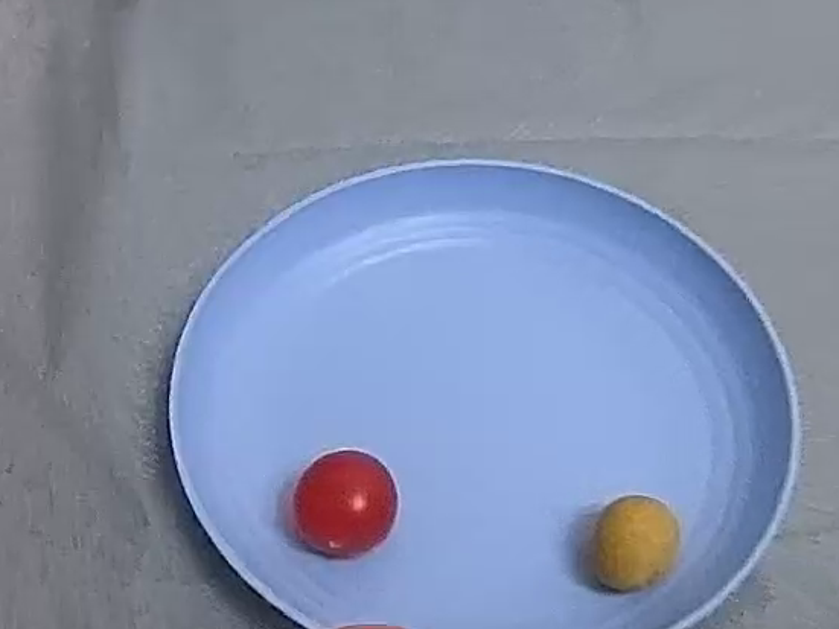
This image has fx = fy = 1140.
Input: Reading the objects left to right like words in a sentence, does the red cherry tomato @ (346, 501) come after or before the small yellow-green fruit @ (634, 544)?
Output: before
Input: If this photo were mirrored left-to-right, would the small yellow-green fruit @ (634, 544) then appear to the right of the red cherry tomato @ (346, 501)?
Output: no
